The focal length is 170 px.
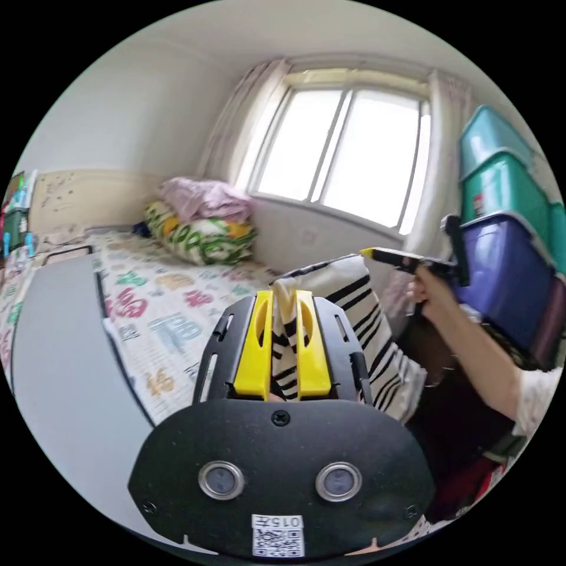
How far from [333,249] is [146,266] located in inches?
52.48

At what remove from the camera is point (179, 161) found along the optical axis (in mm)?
1565

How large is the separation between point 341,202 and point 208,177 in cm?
156.2

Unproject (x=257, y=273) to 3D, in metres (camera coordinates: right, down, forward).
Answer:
(-0.227, -0.124, 1.406)

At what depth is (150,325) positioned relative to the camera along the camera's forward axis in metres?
0.47

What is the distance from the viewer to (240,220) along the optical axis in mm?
1374

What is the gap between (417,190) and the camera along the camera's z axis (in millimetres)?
1001

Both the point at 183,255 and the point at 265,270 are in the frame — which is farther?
the point at 265,270

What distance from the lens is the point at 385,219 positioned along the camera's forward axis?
1.23m

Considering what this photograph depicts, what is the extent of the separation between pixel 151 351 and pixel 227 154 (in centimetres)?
199.1

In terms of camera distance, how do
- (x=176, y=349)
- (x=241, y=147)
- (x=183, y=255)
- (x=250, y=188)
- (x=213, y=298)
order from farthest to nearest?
(x=250, y=188), (x=241, y=147), (x=183, y=255), (x=213, y=298), (x=176, y=349)

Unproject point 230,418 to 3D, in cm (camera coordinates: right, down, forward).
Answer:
(-1.9, 4.5, 4.5)

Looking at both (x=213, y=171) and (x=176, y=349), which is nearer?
(x=176, y=349)

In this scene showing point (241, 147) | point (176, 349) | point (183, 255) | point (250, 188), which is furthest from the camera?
point (250, 188)

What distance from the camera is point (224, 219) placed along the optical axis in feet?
4.06

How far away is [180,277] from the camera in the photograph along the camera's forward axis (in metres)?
0.88

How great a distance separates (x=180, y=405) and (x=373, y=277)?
125.7 centimetres

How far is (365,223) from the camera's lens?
3.755 ft

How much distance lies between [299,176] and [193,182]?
107.0cm

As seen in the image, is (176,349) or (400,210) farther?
(400,210)

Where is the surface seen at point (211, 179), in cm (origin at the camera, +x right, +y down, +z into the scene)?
(-85.3, -127.9, 159.4)

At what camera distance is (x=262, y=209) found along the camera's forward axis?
142.4cm

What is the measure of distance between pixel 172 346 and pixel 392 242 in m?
1.38
